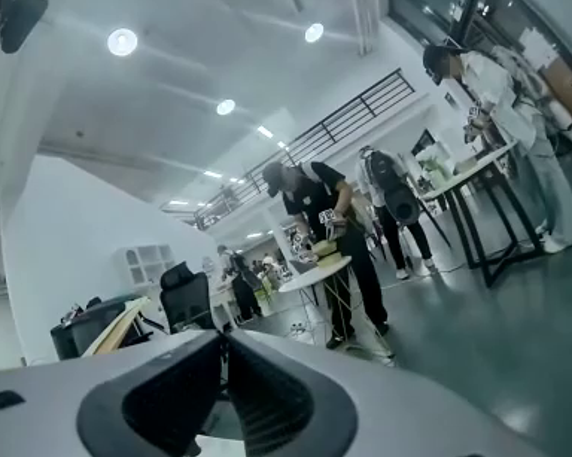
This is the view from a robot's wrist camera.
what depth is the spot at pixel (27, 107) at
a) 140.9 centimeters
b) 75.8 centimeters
b

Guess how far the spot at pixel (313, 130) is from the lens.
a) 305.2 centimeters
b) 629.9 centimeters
b

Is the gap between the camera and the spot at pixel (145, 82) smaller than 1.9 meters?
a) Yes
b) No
b

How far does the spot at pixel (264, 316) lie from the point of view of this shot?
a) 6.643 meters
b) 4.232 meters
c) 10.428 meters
b

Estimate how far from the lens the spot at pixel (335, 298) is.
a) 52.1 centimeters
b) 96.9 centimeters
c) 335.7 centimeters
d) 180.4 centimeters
d

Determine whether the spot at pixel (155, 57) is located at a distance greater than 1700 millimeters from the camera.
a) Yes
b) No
a

